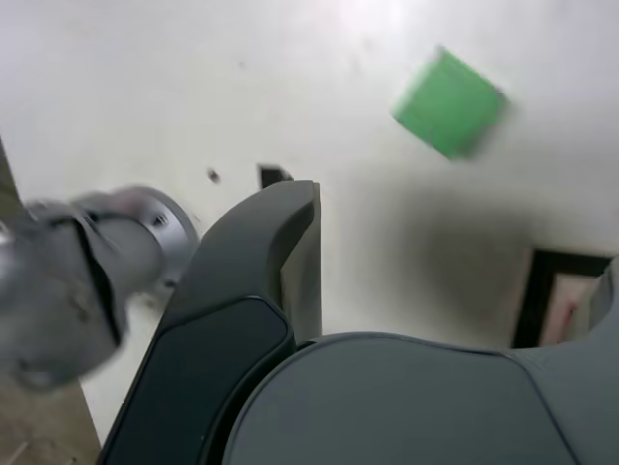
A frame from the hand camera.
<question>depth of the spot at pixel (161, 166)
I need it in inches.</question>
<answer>Maybe 12.3 inches.</answer>
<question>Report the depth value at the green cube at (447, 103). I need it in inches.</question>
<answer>It's about 7.7 inches away.</answer>
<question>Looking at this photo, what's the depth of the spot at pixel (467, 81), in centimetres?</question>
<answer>Around 19.0 centimetres.</answer>
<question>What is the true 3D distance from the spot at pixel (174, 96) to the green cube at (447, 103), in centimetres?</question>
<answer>It comes to 19.8 centimetres.</answer>
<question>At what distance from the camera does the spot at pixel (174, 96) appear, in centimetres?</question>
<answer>It's about 28.4 centimetres away.</answer>
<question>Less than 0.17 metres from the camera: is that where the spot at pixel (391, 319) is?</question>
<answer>No</answer>
